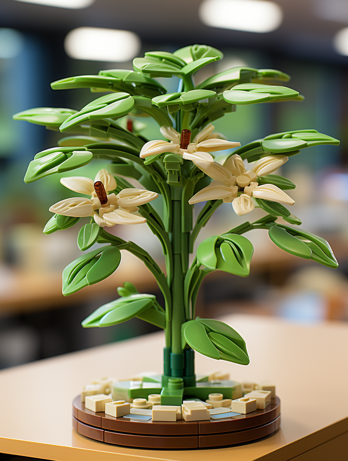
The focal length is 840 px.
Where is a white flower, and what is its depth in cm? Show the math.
Pixel: (107, 210)
Endpoints: (52, 205), (156, 197)
Size in pixels = sqrt((156 - 52)^2 + (205 - 197)^2) = 104 px
Actual size: about 6.0 cm
Depth = focal length * actual size / size in pixels = 840 * 6.0 / 104 = 48.5 cm
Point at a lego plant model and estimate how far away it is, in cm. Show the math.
Pixel: (177, 194)
Endpoints: (161, 53), (180, 404)
Size in pixels = sqrt((180 - 161)^2 + (404 - 53)^2) = 352 px
Actual size: about 20.9 cm
Depth = focal length * actual size / size in pixels = 840 * 20.9 / 352 = 49.9 cm
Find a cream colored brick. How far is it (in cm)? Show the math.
Pixel: (166, 413)
Endpoints: (152, 412), (180, 413)
Size in pixels = sqrt((180 - 152)^2 + (413 - 412)^2) = 28 px
Actual size: about 1.6 cm
Depth = focal length * actual size / size in pixels = 840 * 1.6 / 28 = 48.0 cm
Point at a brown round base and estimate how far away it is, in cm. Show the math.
Pixel: (176, 429)
Endpoints: (74, 429), (279, 425)
Size in pixels = sqrt((279 - 74)^2 + (429 - 425)^2) = 205 px
Actual size: about 11.6 cm
Depth = focal length * actual size / size in pixels = 840 * 11.6 / 205 = 47.5 cm
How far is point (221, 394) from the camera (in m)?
0.516
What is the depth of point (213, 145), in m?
0.478
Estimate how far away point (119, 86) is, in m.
0.513
